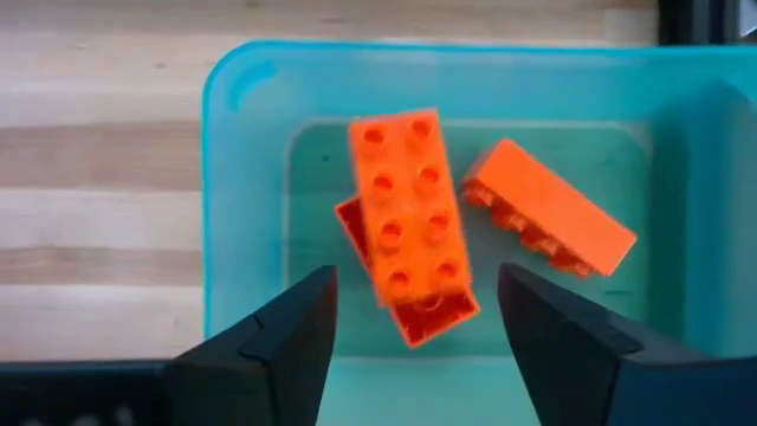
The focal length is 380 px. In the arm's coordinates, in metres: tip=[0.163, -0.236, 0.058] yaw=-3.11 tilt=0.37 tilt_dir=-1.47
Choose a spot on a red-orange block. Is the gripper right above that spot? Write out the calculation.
Red-orange block: pixel (427, 317)
Spot straight below the gripper: (420, 273)
Gap right in the image ≈ 0.003 m
Gap up in the image ≈ -0.017 m
Image right, in the arm's axes = (cos(yaw), sin(yaw)) = (cos(-3.11), sin(-3.11)) = (-1.000, -0.032)
Image up, in the arm's axes = (-sin(yaw), cos(yaw)) = (0.032, -1.000)
Move = gap right * image right + gap up * image up = 0.003 * (-1.000, -0.032) + (-0.017) * (0.032, -1.000) = (-0.004, 0.017) m
Target = tip + move = (0.163, -0.236) + (-0.004, 0.017) = (0.159, -0.219) m
Length of the move = sqrt((-0.004)^2 + 0.017^2) = 0.017 m
Lined up (within 0.02 m)? 0.017 < 0.02, so yes
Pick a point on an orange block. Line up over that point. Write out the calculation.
Orange block: pixel (403, 179)
Spot straight below the gripper: (420, 273)
Gap right in the image ≈ -0.005 m
Gap up in the image ≈ 0.029 m
Image right, in the arm's axes = (cos(yaw), sin(yaw)) = (cos(-3.11), sin(-3.11)) = (-1.000, -0.032)
Image up, in the arm's axes = (-sin(yaw), cos(yaw)) = (0.032, -1.000)
Move = gap right * image right + gap up * image up = -0.005 * (-1.000, -0.032) + 0.029 * (0.032, -1.000) = (0.006, -0.029) m
Target = tip + move = (0.163, -0.236) + (0.006, -0.029) = (0.169, -0.265) m
Length of the move = sqrt(0.006^2 + (-0.029)^2) = 0.030 m
Lined up already (within 0.02 m)? 0.030 >= 0.02, so no
